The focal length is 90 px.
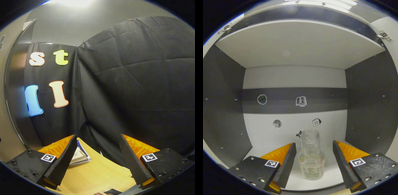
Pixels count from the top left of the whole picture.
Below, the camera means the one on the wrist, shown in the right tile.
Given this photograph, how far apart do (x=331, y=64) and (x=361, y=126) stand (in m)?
0.338

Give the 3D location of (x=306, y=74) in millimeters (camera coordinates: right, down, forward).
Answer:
(25, -118, 372)

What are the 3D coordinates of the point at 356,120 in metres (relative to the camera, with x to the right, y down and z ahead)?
(0.243, 0.118, 0.308)

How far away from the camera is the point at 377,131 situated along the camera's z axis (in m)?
0.181

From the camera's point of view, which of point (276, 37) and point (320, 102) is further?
point (320, 102)

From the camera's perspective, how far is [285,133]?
354 millimetres

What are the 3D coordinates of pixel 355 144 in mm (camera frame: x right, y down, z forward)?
(250, 253, 288)

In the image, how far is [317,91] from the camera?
0.373 meters

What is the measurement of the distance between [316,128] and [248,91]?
1.196 feet

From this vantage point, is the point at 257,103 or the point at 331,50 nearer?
the point at 331,50

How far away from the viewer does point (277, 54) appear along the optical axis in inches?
10.39

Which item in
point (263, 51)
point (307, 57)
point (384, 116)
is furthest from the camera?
point (307, 57)

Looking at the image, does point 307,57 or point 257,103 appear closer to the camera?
point 307,57

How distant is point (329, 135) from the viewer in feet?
1.215

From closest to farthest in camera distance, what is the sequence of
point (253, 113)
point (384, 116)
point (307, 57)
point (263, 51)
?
point (384, 116), point (263, 51), point (307, 57), point (253, 113)

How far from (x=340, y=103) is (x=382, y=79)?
238mm

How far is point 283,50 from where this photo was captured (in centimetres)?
24.3

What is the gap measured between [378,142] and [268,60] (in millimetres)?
543

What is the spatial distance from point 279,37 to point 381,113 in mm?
391

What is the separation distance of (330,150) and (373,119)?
255 millimetres

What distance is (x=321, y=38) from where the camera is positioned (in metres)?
0.175

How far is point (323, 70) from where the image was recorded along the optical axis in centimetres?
37.9

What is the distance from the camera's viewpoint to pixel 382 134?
157 millimetres
